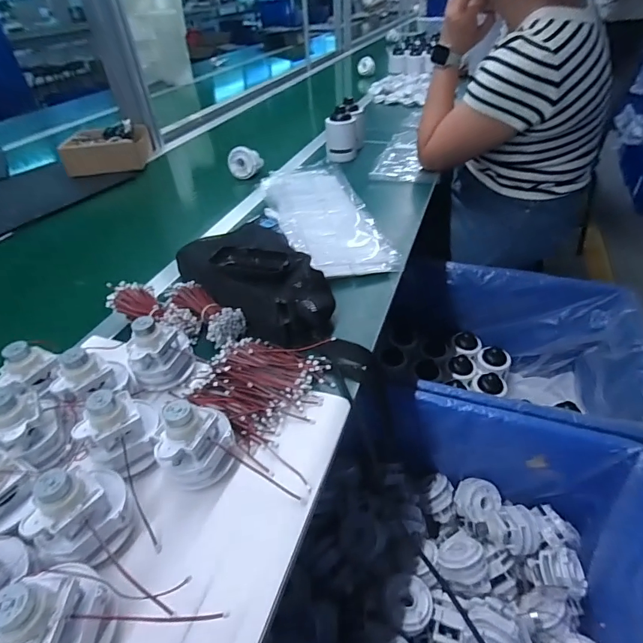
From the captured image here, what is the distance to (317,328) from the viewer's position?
20.48 inches

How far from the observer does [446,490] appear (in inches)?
29.30

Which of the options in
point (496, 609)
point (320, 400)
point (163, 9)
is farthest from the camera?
point (163, 9)

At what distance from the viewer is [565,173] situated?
880mm

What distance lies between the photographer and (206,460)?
36.8 centimetres

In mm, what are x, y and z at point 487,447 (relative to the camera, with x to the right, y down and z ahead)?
(282, 214, 688)

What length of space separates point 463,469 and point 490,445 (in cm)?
9.1

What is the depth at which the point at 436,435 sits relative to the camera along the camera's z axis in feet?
2.361

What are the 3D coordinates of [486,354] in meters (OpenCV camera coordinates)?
(0.406, 0.080, 0.995)

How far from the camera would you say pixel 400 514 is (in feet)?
2.264

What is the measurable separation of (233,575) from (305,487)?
91 millimetres

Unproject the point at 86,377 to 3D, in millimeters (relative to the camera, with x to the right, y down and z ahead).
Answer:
(-246, 59, 423)

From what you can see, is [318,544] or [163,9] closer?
[318,544]

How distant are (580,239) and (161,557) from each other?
2303 millimetres

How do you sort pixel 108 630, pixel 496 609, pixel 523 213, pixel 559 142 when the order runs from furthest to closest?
pixel 523 213
pixel 559 142
pixel 496 609
pixel 108 630

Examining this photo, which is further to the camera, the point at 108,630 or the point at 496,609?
the point at 496,609

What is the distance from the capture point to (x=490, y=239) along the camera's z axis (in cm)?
99.6

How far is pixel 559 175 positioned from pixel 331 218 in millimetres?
528

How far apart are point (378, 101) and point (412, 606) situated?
1617 millimetres

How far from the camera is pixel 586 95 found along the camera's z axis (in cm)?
77.8

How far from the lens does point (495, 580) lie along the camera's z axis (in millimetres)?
653

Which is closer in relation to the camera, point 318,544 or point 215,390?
point 215,390

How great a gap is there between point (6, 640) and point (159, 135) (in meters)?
1.332
